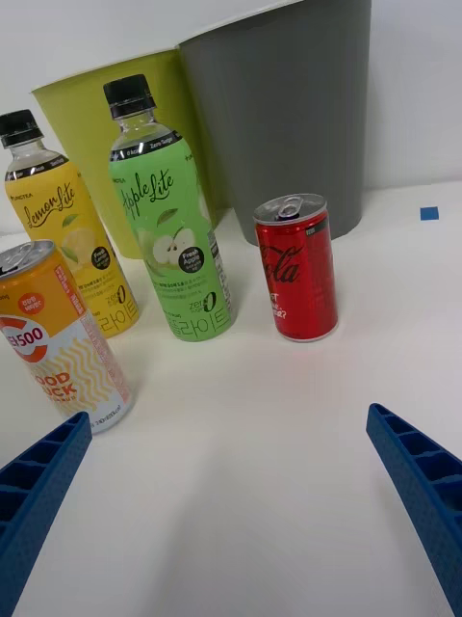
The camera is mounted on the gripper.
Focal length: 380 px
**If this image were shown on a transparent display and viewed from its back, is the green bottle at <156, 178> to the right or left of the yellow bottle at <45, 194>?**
Left

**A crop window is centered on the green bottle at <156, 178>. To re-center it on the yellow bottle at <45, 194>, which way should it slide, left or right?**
Left

